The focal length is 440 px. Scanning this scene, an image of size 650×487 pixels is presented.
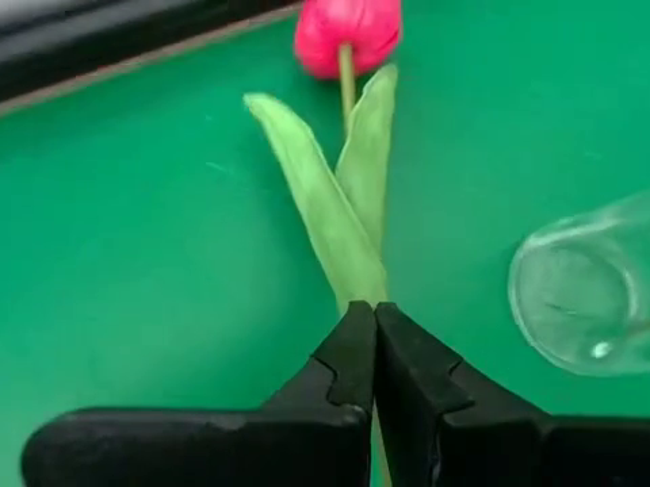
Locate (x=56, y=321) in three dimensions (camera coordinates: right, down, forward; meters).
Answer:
(-0.090, 0.026, 0.143)

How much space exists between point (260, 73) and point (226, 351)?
4.40 inches

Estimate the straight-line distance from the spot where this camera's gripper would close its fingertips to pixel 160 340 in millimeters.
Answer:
76

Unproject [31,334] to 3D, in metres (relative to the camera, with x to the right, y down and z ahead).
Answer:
(-0.097, 0.030, 0.141)

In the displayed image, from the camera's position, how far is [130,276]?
15.1cm

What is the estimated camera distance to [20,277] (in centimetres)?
14.5

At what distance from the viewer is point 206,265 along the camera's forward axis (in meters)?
0.157

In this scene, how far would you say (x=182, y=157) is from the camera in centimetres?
16.6

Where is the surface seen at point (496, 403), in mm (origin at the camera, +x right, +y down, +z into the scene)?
(23, 22, 59)

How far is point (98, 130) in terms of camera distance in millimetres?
163

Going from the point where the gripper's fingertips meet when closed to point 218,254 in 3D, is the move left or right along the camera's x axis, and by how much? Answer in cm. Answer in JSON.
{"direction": "left", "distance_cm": 4.7}

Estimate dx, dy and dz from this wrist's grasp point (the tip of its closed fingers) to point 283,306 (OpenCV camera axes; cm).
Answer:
(-2.3, 0.2, 4.7)

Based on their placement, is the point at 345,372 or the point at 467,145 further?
the point at 467,145

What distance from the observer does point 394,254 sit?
0.554 ft

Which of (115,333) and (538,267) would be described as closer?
(115,333)

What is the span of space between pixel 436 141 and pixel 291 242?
76 mm

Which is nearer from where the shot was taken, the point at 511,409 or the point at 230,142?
the point at 511,409

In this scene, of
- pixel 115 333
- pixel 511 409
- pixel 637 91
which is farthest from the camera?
pixel 637 91

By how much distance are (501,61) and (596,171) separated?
65 mm

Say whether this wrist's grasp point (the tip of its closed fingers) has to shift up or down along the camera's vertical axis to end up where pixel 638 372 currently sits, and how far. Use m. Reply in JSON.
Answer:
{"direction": "down", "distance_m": 0.031}

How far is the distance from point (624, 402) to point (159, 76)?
22.2 centimetres

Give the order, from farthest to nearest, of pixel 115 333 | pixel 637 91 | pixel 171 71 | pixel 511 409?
pixel 637 91 → pixel 171 71 → pixel 115 333 → pixel 511 409

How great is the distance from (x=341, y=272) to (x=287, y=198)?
0.051 meters

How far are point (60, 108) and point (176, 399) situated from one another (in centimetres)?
11.6

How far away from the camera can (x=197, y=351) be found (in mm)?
148

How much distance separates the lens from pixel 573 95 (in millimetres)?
203

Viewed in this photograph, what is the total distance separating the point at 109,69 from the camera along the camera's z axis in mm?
171
